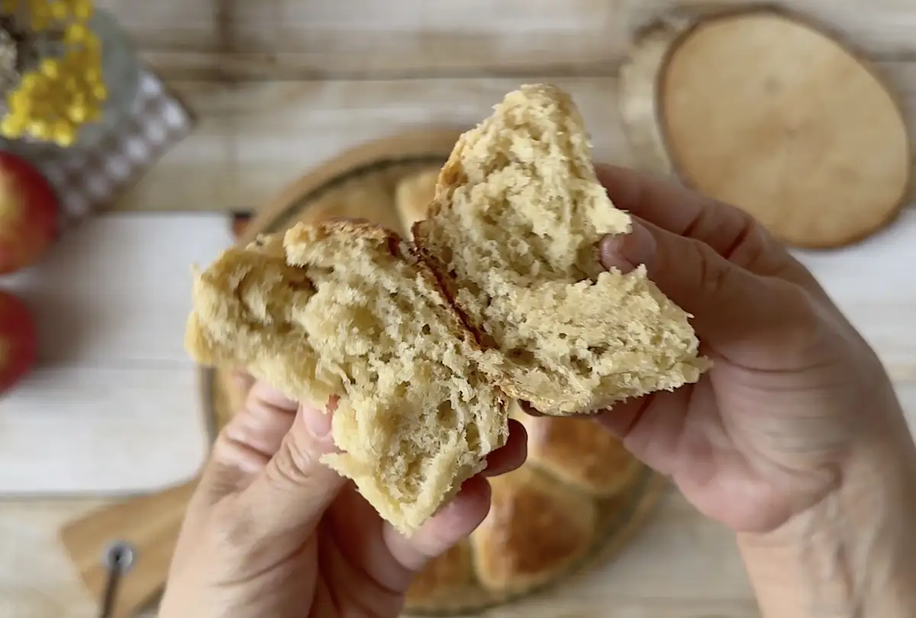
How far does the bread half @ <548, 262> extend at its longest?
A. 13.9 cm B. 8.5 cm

B

